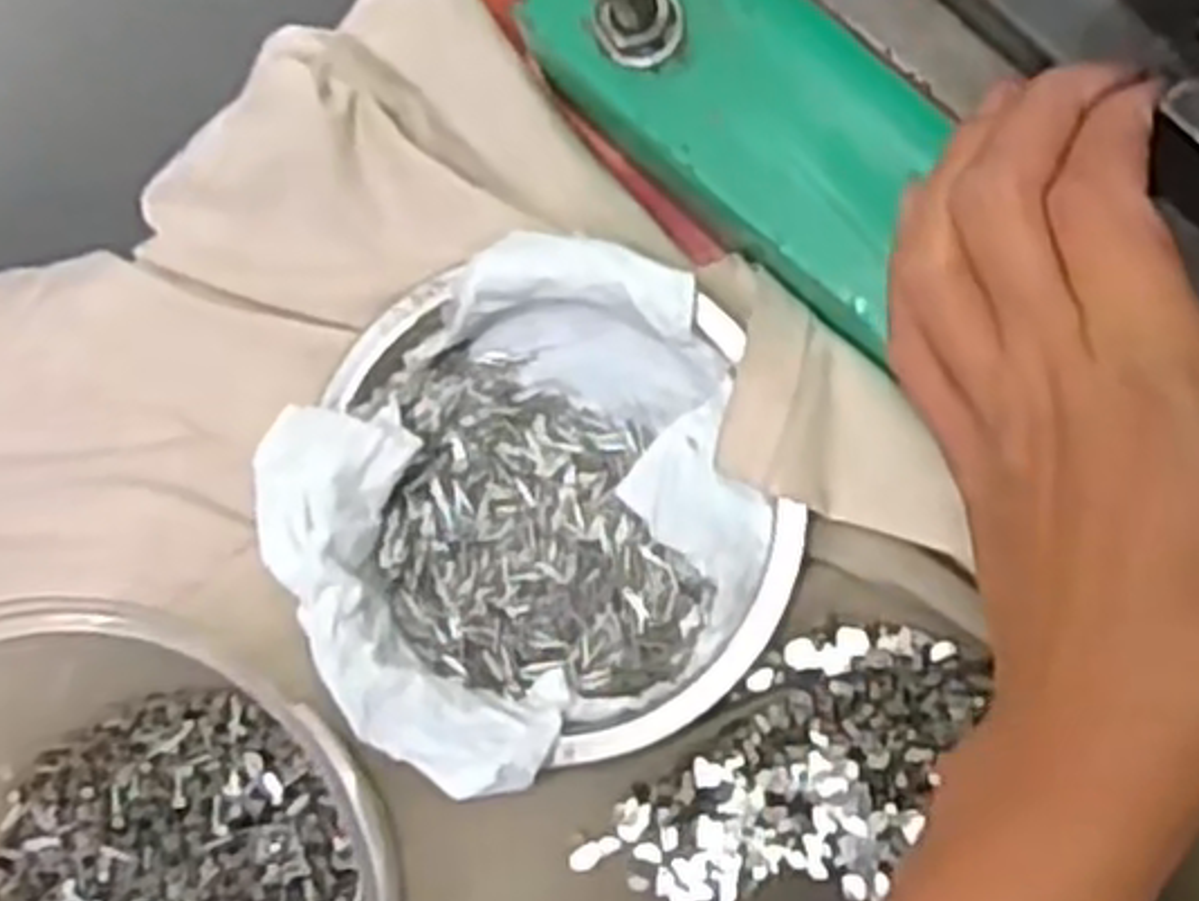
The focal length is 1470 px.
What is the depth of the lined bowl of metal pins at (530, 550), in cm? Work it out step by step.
Edge pixels: (269, 572), (744, 340)
True size ≈ 13.2 cm
Size in the image = sqrt((744 - 269)^2 + (572 - 340)^2) = 529 px
Distance = focal length * true size / size in the image = 1470 * 13.2 / 529 = 36.7 cm
